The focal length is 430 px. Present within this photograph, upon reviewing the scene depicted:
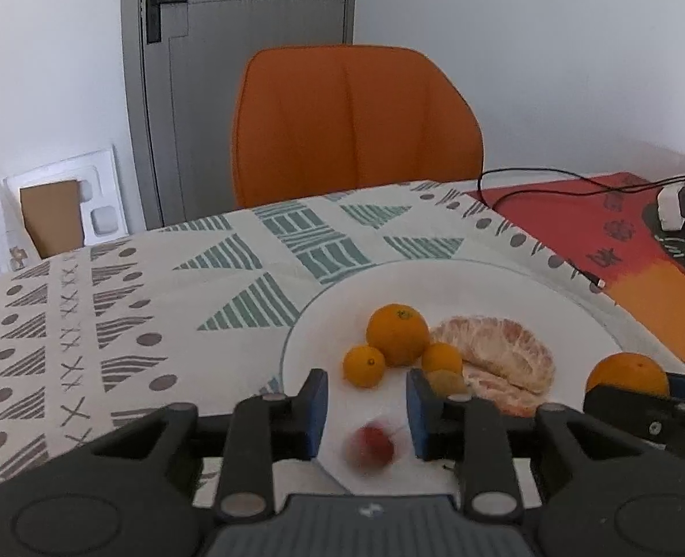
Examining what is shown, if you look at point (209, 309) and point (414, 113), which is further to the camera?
point (414, 113)

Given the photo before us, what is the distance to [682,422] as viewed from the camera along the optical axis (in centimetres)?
10.7

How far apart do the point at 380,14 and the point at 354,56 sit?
2.710 feet

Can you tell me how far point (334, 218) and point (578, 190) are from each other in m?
0.39

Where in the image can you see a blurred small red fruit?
(370, 447)

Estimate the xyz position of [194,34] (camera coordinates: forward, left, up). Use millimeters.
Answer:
(1270, 536, 855)

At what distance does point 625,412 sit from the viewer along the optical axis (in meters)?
0.14

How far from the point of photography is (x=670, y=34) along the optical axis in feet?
1.70

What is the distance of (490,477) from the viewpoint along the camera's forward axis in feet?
0.21

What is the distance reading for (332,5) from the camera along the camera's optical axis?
1.42 metres

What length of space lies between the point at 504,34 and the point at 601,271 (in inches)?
31.73

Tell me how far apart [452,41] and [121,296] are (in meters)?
1.13

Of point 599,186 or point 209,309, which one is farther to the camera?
point 599,186

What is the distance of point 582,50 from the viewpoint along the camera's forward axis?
712mm

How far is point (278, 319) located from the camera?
0.30m

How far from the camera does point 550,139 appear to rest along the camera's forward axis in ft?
2.88

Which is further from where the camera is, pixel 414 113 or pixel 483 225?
pixel 414 113

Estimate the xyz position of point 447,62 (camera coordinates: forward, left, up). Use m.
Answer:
(1.111, -0.299, 0.632)
